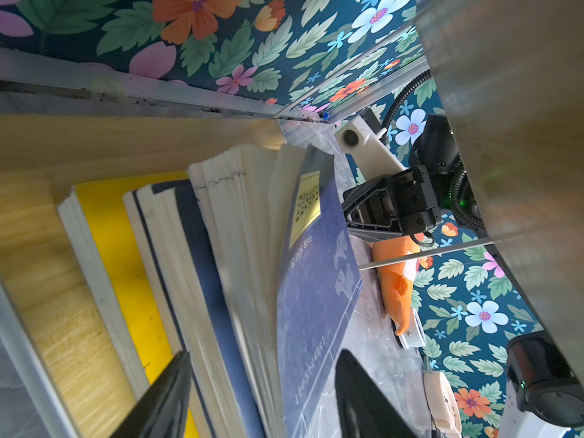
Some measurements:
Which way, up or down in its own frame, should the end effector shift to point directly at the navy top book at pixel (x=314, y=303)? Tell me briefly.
It's down.
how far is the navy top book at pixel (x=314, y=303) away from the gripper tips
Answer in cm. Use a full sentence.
The navy top book at pixel (x=314, y=303) is located 7.6 centimetres from the end effector's fingertips.
